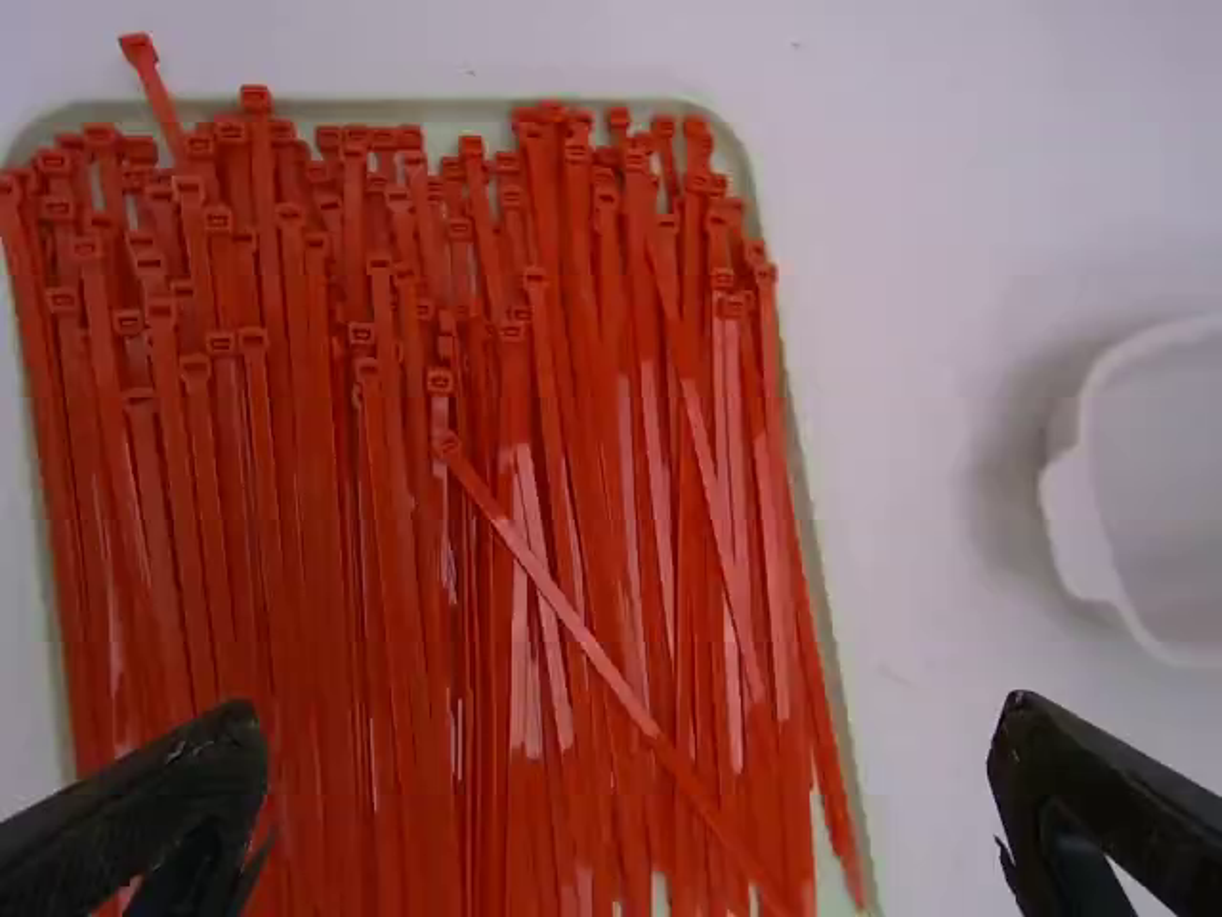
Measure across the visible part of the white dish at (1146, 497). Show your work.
Actual span: about 12.5 cm
Edge pixels: (1129, 337), (1129, 633)
Apparent span = 633 - 337 = 296 px
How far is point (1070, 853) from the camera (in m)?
0.082
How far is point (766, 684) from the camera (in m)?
0.289
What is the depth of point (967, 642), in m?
0.322
